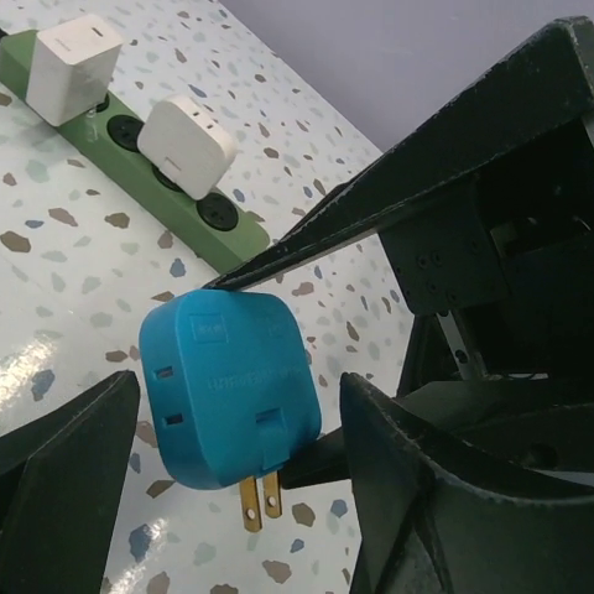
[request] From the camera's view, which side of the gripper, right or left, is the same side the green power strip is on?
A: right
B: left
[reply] B
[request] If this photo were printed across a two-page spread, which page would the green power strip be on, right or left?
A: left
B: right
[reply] A
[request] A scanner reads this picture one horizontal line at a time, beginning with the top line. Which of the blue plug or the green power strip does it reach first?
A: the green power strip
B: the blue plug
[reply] A
